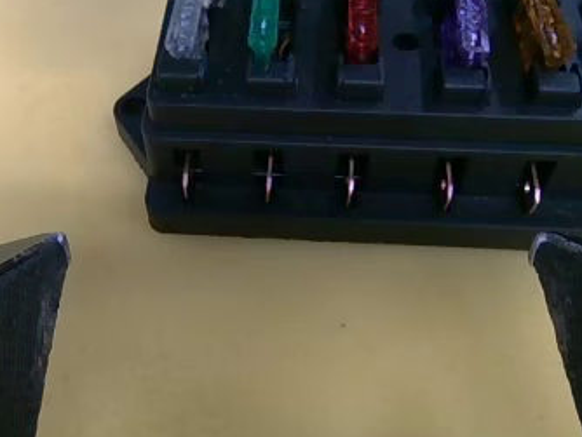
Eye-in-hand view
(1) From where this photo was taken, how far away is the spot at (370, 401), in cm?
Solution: 11.9
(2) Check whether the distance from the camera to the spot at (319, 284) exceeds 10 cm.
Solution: yep
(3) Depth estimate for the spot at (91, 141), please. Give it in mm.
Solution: 150
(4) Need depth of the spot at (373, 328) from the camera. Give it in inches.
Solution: 5.1
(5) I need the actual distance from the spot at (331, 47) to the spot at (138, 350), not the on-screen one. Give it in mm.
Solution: 66
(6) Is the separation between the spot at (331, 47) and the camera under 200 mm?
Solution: yep
